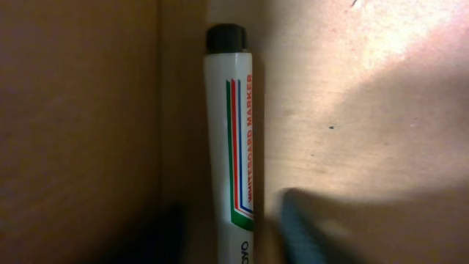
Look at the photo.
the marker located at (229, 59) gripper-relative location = 0.001 metres to the left / 0.061 metres up / 0.003 metres forward
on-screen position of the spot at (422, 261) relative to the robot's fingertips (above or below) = below
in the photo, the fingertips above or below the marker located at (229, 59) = below
